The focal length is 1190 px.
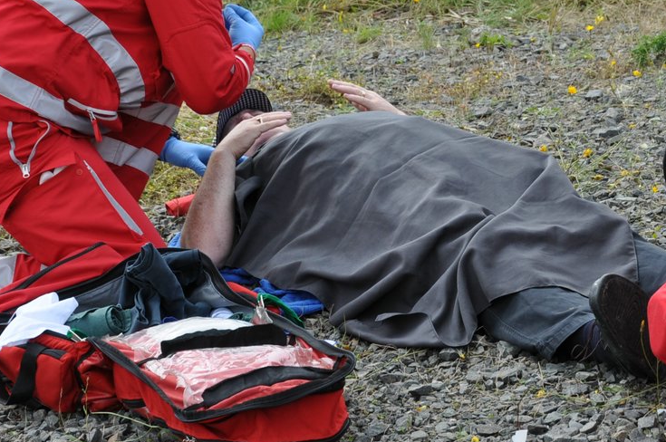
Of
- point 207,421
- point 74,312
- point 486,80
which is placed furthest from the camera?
point 486,80

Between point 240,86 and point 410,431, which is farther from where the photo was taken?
point 240,86

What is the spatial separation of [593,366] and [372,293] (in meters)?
0.73

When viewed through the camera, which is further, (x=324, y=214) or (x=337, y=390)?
(x=324, y=214)

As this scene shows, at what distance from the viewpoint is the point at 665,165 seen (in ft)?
9.07

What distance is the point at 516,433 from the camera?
290cm

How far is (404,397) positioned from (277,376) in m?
0.47

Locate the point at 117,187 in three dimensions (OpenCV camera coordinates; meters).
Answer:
(-0.66, -0.11, 3.74)

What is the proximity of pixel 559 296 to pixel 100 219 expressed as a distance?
1.39m

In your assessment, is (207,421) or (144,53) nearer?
(207,421)

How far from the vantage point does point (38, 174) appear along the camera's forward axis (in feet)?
11.9

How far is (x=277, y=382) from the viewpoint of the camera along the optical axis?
2.85m

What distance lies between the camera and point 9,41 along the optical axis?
359 centimetres

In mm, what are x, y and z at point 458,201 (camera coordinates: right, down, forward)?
(386, -60, 3643)

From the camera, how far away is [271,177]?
408 cm

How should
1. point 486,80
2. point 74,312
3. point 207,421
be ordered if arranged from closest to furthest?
point 207,421 < point 74,312 < point 486,80

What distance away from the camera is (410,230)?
3.68 metres

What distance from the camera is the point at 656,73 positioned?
531 centimetres

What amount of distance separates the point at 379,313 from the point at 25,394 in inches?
40.8

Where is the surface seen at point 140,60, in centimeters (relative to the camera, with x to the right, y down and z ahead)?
(-59, -50, 374)

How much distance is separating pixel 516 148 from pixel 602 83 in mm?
1530

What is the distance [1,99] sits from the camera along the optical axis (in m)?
3.60

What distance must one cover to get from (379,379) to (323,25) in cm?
358
